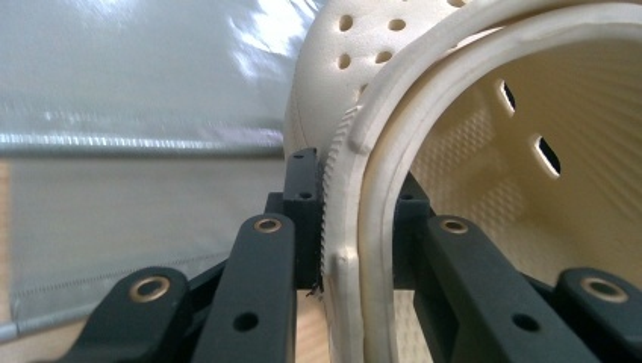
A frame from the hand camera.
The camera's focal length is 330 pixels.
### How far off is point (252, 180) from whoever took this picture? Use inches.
Estimated at 16.5 inches.

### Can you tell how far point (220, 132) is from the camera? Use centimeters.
Estimated at 43.3 centimeters.

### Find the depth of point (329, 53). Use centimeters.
Approximately 13.9 centimeters.

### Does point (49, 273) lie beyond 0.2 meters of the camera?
yep

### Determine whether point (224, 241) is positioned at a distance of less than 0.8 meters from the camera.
yep

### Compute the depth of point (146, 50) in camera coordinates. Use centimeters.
Point (146, 50) sits about 42.5 centimeters away.

